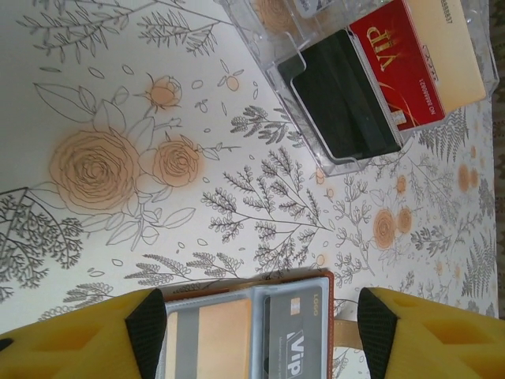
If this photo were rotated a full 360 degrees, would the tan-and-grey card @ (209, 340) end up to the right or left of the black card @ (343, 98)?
left
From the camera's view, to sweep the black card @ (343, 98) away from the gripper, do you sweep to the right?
yes
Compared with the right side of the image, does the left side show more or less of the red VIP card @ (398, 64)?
less
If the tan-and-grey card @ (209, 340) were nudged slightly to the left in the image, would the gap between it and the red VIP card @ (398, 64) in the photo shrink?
no
